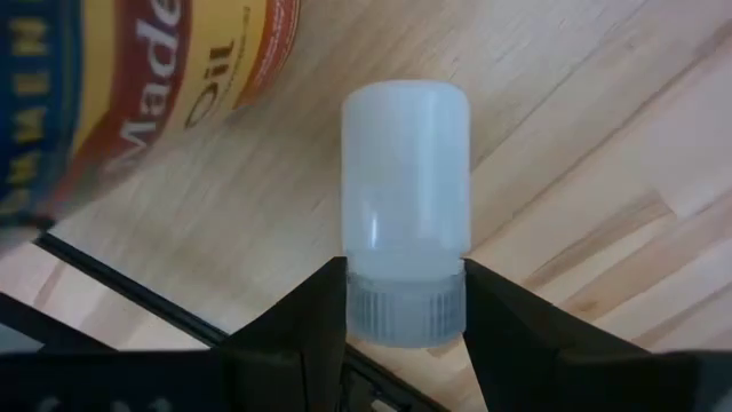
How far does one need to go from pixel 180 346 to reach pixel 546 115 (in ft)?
1.253

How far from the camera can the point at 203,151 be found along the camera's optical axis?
282 mm

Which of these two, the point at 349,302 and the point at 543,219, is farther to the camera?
the point at 543,219

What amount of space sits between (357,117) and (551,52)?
20.8cm

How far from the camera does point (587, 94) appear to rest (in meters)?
0.250

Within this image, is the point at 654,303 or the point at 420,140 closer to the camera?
the point at 420,140

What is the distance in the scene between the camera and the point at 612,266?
1.024ft

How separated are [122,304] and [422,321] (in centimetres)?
35.6

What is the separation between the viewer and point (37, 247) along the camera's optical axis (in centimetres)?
31.6

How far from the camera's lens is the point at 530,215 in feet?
0.964

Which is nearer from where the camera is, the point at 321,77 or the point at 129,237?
the point at 321,77

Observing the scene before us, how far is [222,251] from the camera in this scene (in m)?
0.321

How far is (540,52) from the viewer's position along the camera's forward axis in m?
0.240

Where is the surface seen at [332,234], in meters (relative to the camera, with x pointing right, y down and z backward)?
(-0.031, 0.020, -0.309)

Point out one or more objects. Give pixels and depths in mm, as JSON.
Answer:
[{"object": "small white bottle", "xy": [406, 247], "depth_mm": 83}]

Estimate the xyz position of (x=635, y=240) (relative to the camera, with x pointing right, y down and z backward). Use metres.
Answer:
(0.218, 0.026, -0.300)

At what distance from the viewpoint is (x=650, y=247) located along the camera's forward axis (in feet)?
0.994

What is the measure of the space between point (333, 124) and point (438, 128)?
191mm
